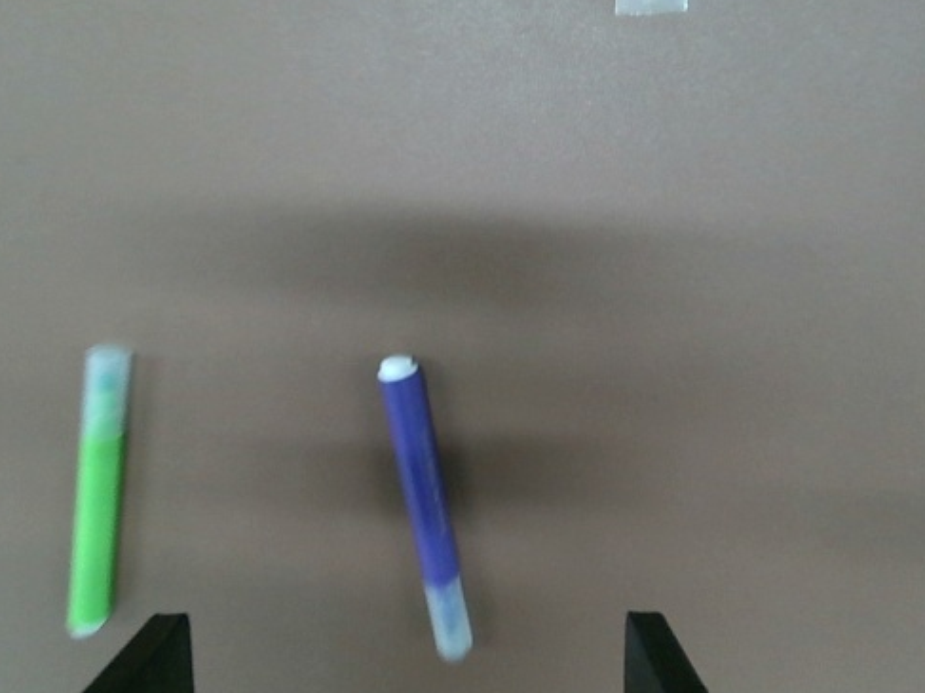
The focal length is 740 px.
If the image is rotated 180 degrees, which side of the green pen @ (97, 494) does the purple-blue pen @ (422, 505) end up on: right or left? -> Left.
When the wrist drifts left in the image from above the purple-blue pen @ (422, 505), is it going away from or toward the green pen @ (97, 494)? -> Toward.
